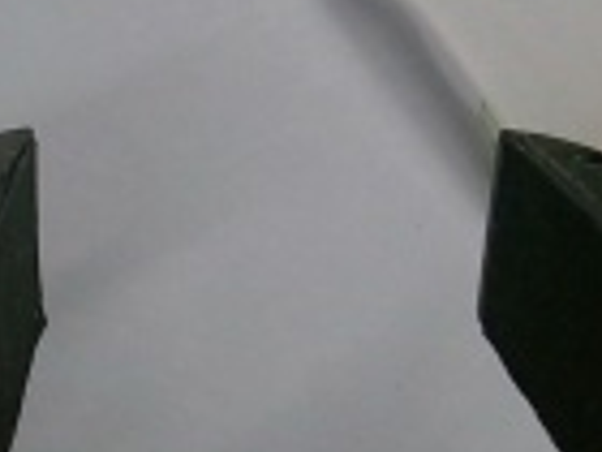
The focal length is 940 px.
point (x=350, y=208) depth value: 0.173 meters
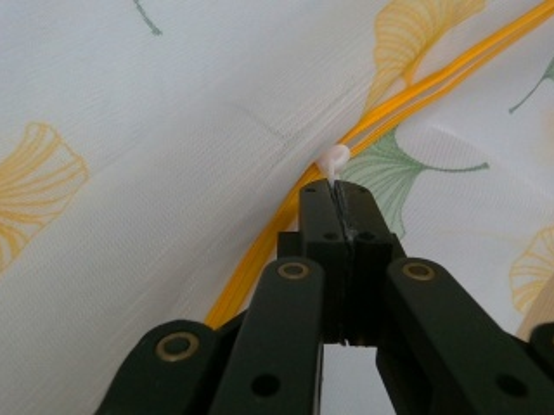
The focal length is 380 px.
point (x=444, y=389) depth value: 0.049 meters
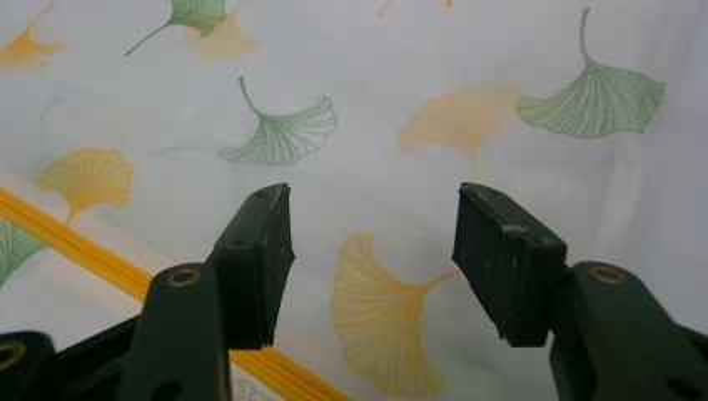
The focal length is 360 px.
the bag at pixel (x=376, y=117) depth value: 0.160 meters
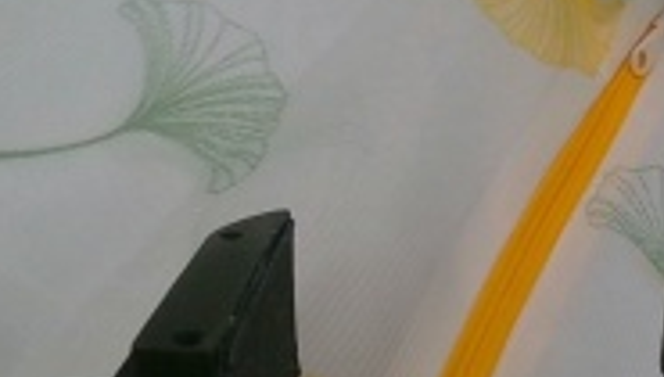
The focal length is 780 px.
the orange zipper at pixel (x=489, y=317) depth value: 0.164 meters
